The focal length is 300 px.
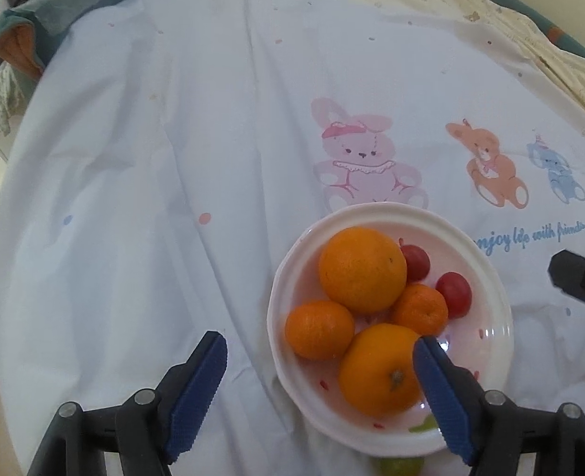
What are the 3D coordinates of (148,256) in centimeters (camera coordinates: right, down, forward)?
(-10.6, 1.2, 19.8)

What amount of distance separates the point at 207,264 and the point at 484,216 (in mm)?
269

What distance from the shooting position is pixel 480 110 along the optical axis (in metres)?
0.350

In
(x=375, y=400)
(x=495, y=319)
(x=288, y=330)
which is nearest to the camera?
(x=375, y=400)

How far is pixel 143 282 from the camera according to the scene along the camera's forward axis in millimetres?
189

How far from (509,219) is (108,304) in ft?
1.267

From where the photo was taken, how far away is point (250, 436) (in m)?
0.154

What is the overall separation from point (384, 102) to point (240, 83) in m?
0.175

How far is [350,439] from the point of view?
5.80 inches

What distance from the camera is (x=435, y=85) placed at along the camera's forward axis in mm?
364

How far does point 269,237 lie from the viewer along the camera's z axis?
0.230m

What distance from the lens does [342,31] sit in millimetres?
415

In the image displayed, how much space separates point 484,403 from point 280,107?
1.020 ft

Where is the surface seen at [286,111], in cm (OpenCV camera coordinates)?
(-0.8, -13.7, 29.8)

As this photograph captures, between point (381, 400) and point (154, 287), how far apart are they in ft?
0.540

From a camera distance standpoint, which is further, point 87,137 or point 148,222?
point 87,137

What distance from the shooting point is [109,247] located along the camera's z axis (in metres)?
0.201

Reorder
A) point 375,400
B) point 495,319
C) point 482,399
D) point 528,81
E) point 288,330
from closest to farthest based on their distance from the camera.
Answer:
point 482,399
point 375,400
point 288,330
point 495,319
point 528,81

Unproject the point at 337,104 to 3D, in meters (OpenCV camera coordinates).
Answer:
(0.050, -0.157, 0.318)

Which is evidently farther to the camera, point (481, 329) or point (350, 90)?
point (350, 90)

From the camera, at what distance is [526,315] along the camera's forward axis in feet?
0.684

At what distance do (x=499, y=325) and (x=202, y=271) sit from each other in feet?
0.793

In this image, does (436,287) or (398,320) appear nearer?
(398,320)
